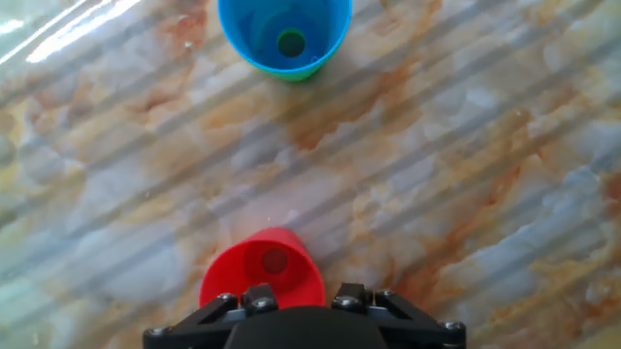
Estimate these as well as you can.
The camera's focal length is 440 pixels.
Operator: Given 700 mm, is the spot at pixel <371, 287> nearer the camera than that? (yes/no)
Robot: yes
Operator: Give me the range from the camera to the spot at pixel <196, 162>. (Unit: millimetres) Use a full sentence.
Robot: The spot at pixel <196, 162> is at a depth of 352 mm.
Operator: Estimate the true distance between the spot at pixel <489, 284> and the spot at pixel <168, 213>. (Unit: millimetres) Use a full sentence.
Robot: The distance from the spot at pixel <489, 284> to the spot at pixel <168, 213> is 267 mm.
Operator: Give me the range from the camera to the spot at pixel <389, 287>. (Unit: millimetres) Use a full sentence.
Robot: The spot at pixel <389, 287> has a depth from the camera of 359 mm.
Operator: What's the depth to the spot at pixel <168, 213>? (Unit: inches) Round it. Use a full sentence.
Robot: In this image, the depth of the spot at pixel <168, 213> is roughly 14 in.
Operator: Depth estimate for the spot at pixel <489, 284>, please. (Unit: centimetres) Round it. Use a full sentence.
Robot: Measured from the camera, the spot at pixel <489, 284> is 36 cm away.
